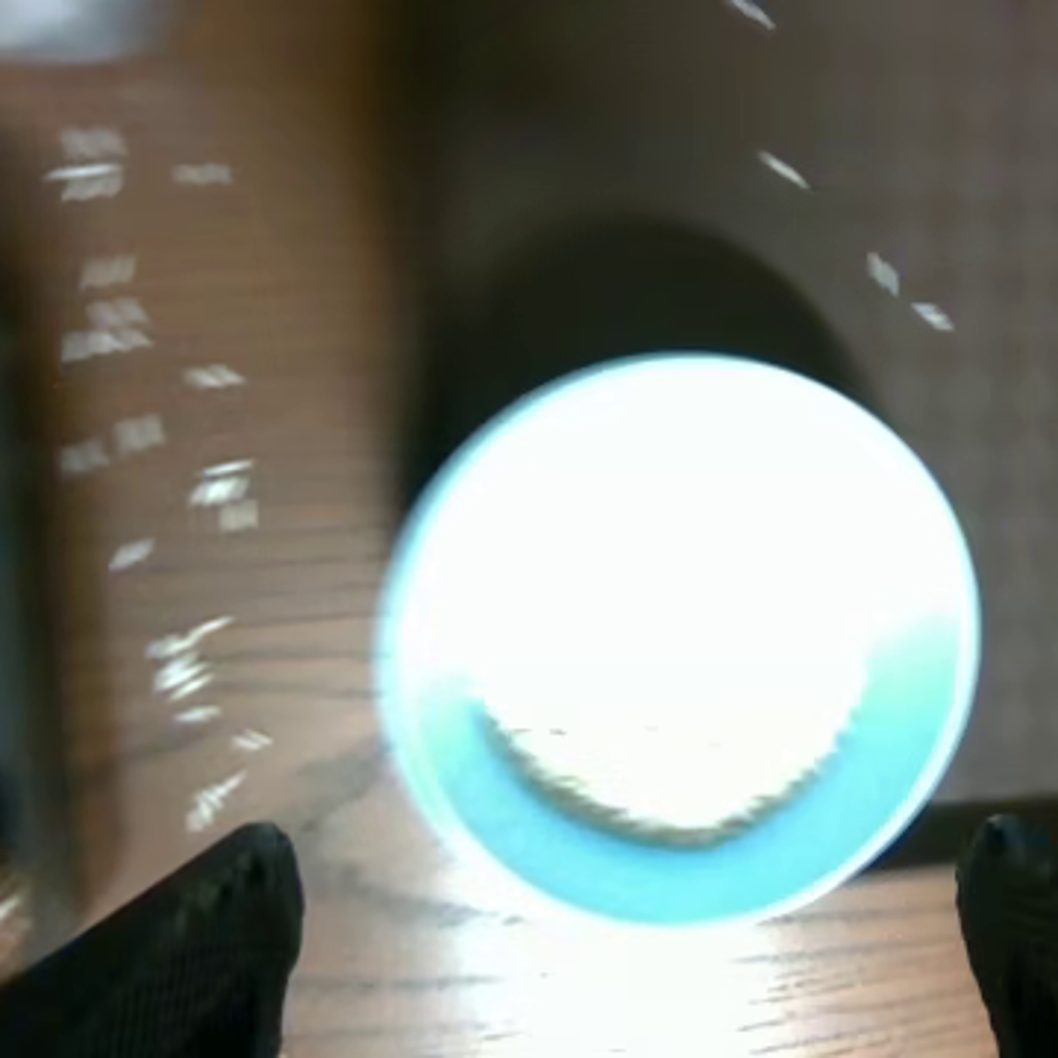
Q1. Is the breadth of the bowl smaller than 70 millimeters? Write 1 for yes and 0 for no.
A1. 0

